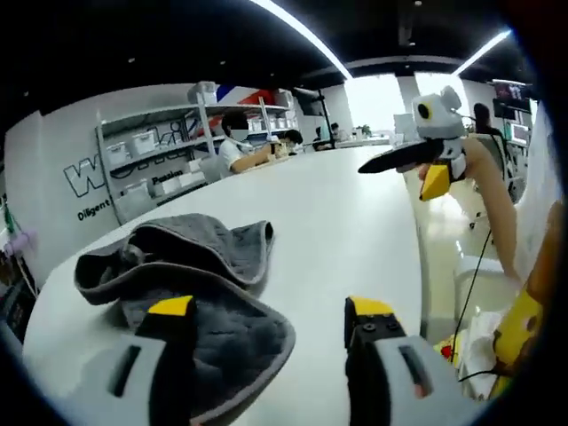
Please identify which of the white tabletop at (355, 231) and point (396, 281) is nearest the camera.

Point (396, 281) sits closer.

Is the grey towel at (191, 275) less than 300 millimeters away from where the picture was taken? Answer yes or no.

yes

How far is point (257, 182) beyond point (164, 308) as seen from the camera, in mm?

Point (257, 182) is farther by 802 millimeters.

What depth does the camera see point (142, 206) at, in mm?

1276 millimeters or so.

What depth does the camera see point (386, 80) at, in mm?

Close to 3717 millimeters.

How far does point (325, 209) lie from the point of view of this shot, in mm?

405 millimeters from the camera.

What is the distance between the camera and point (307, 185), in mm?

Around 631 millimeters.

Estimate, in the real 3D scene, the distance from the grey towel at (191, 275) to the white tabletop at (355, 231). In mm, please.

Estimated: 254 millimeters.

